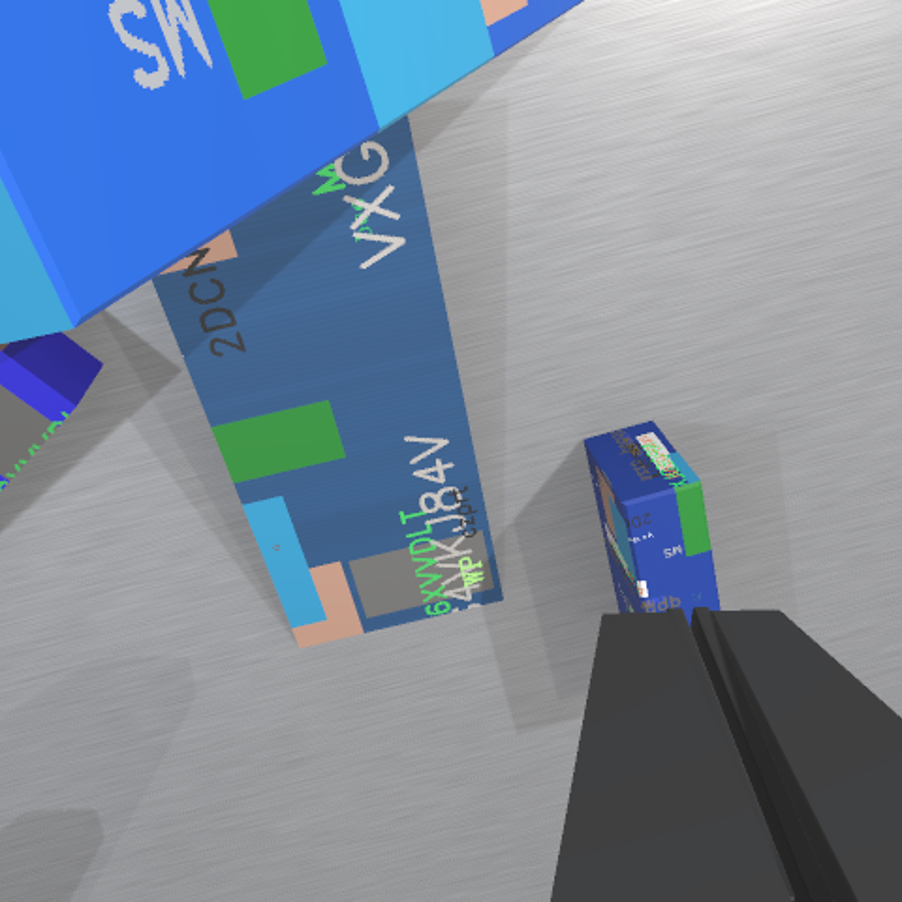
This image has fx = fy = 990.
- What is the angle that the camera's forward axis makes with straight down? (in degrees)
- 25 deg.
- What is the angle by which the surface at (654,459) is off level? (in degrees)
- 90 deg.
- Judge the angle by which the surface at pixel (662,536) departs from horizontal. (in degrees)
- 0 deg.
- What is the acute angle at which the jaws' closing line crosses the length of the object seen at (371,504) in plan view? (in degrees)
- 79 deg.
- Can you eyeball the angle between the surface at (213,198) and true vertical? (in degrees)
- 25 deg.
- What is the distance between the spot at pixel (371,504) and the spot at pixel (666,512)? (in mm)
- 72 mm.
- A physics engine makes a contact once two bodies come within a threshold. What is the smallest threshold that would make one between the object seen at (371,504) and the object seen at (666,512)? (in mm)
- 29 mm.
